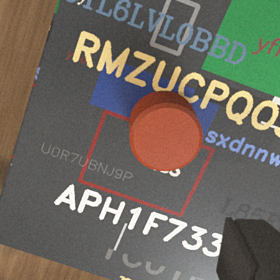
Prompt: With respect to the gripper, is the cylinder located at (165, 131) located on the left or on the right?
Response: Right

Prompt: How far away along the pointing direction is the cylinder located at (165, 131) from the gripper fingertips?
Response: Approx. 6.5 centimetres

